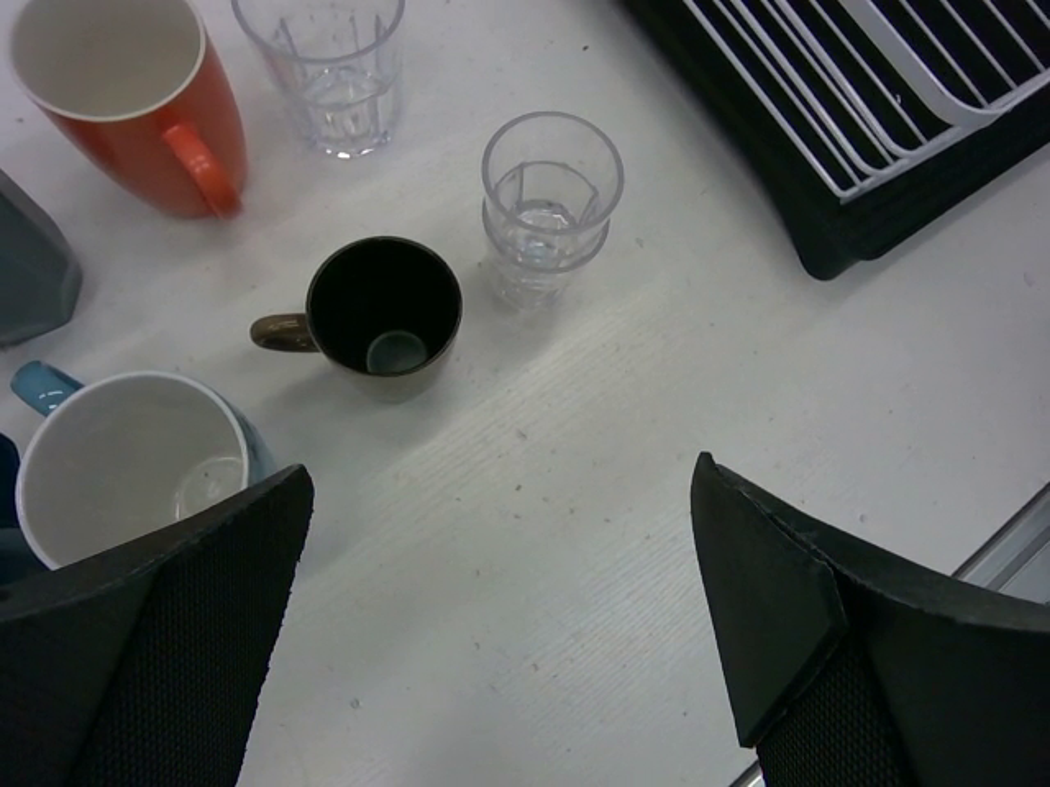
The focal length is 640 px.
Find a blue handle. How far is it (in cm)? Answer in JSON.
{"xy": [41, 386], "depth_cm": 25.3}
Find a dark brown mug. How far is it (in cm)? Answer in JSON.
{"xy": [384, 299], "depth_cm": 32.6}
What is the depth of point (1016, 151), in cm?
40.3
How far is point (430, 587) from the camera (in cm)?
33.3
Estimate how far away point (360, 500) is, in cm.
34.0
